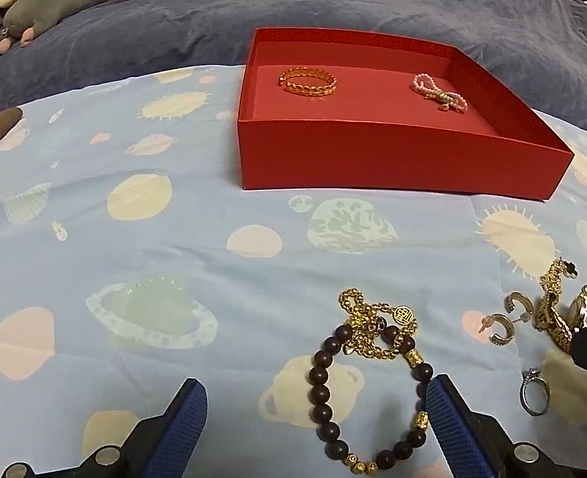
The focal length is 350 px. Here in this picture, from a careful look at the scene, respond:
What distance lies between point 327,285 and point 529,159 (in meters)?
0.172

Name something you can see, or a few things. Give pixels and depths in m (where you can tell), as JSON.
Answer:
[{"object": "light blue planet-print cloth", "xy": [145, 251], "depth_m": 0.184}, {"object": "silver ring", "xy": [534, 395]}, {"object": "red box", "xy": [396, 154], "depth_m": 0.205}, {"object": "gold bracelet", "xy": [308, 80]}, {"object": "gold chain", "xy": [373, 329]}, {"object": "dark bead bracelet", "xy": [333, 412]}]

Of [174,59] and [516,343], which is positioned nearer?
[516,343]

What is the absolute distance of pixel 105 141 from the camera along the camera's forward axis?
0.875 feet

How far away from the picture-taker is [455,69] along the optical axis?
0.364 metres

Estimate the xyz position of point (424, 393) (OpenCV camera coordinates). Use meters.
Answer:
(0.057, 0.066, 0.135)

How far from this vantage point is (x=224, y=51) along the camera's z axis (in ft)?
2.368

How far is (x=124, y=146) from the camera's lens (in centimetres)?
25.8

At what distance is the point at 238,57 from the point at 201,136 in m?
0.578

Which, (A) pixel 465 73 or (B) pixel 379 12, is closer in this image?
(A) pixel 465 73

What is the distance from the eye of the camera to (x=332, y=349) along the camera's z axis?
0.147m

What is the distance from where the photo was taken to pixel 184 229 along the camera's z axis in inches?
7.71

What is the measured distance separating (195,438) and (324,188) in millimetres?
166

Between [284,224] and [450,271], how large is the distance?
0.097 metres

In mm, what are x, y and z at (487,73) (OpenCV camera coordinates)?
(197, -184, 304)

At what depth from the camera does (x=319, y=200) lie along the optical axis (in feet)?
0.702

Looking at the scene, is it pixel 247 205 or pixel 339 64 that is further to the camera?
pixel 339 64

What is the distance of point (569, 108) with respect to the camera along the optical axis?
733 millimetres
